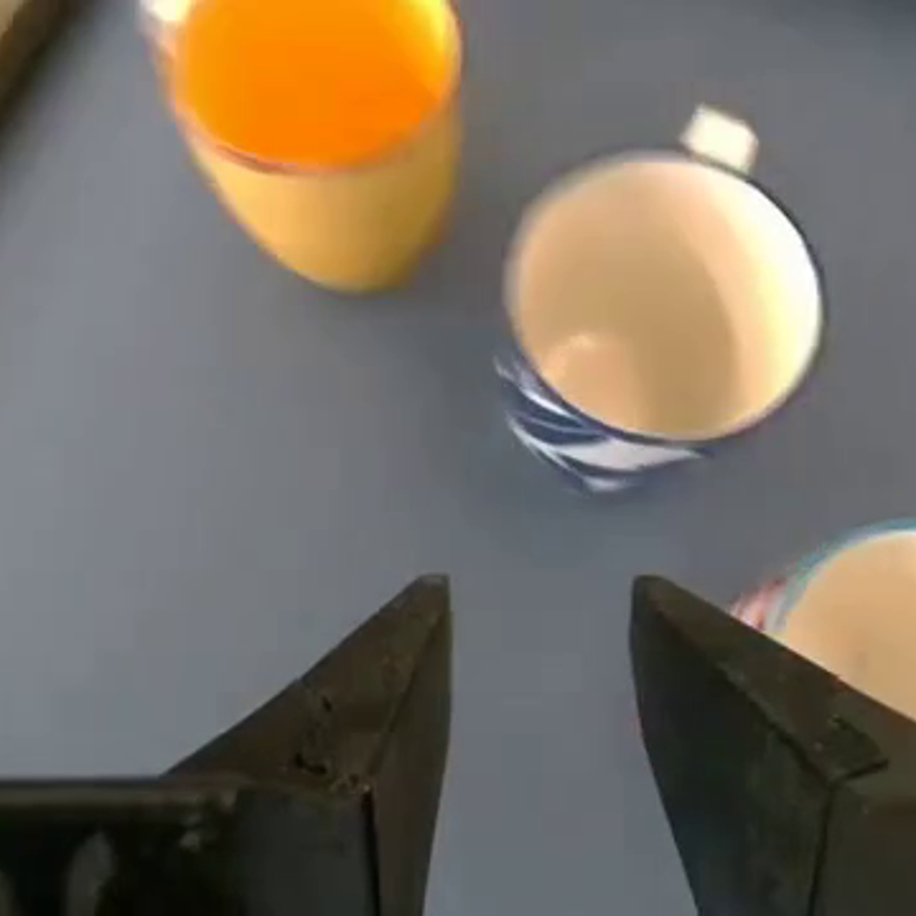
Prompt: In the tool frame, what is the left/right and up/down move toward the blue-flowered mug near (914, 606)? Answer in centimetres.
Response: right 11.7 cm, down 6.2 cm

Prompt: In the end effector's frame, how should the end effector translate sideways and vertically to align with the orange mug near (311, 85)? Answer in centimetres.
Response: left 6.2 cm, up 8.1 cm

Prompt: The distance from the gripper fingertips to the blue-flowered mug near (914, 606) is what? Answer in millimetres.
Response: around 172 mm

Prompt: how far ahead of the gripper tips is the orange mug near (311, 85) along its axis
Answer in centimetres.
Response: around 19.8 cm

